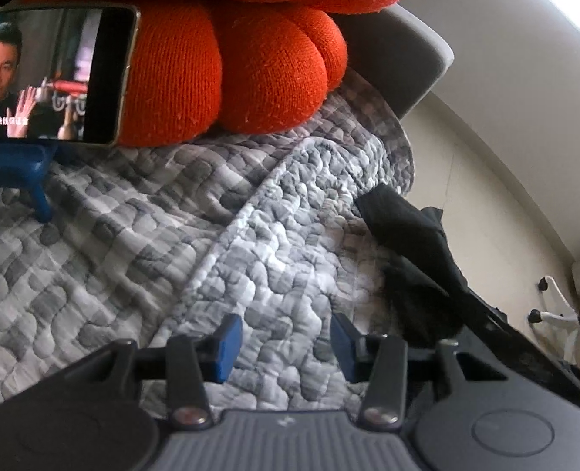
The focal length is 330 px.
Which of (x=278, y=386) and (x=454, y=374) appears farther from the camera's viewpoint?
(x=278, y=386)

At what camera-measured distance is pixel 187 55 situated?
184 mm

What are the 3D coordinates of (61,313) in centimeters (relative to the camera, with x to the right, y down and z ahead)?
(-13.1, 4.4, 14.9)

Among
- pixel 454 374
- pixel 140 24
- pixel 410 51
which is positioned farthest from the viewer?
pixel 410 51

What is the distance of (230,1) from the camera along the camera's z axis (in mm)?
207

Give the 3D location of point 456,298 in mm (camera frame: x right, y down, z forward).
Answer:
(128, 48, 223)

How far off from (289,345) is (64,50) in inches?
8.13

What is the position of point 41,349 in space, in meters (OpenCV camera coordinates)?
(-0.139, 0.063, 0.134)

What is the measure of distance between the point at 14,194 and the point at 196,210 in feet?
0.455

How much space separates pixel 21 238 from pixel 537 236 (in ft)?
7.363

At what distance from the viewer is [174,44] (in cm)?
17.6

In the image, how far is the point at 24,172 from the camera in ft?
0.420

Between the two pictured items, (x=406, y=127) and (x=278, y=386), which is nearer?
(x=278, y=386)

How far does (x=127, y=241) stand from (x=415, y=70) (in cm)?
38.5

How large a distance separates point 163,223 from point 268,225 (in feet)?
0.243

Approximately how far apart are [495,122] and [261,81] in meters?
1.904

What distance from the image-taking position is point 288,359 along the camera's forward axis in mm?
178

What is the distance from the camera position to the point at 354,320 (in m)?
0.204

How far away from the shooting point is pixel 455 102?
5.332 ft

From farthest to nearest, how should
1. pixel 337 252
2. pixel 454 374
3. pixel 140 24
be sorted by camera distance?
pixel 337 252, pixel 140 24, pixel 454 374

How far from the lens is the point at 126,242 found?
0.174 meters

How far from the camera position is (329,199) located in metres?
0.284

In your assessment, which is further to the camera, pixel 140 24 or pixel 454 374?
pixel 140 24
